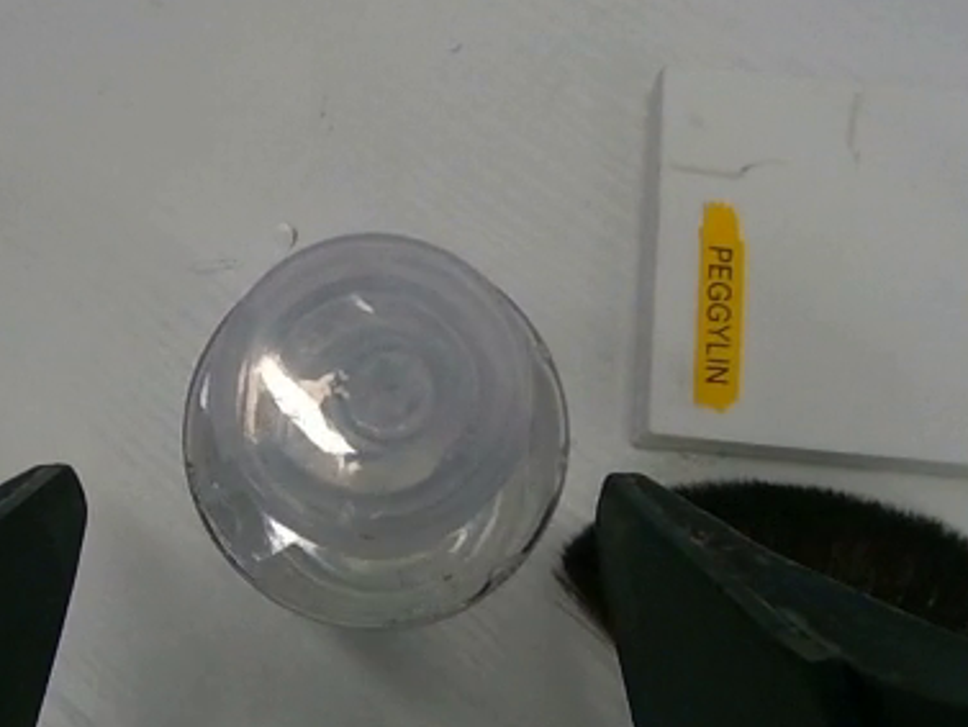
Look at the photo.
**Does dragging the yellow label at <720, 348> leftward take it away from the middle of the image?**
no

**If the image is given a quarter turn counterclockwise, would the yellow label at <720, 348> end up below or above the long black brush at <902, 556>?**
below

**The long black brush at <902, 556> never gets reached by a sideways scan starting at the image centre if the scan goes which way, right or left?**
left

